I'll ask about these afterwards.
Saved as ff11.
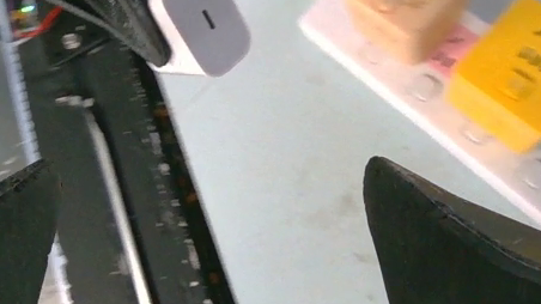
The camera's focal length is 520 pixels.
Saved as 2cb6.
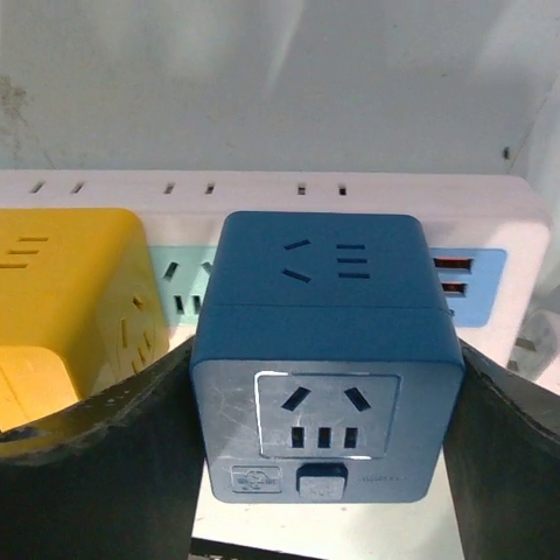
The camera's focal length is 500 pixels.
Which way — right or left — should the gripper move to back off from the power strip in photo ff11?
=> Left.
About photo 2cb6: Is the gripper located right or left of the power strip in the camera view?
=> Left.
